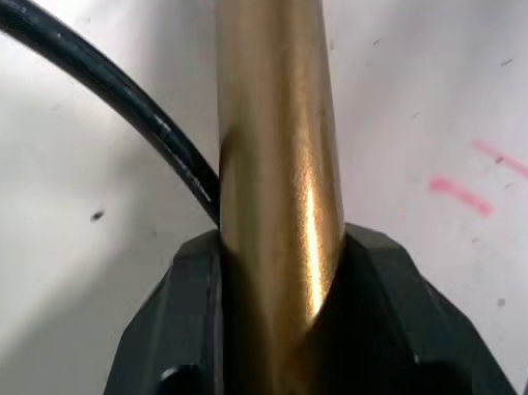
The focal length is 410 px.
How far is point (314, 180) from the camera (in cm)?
7.9
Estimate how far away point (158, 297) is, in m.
0.067
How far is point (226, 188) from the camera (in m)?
0.083
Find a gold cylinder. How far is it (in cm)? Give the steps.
Pixel: (282, 212)
Edges: (221, 199), (340, 196)
Apparent size = sqrt((340 - 221)**2 + (199 - 196)**2) = 119 px
True size ~ 2.4 cm
Depth = focal length * true size / apparent size = 410 * 2.4 / 119 = 8.3 cm
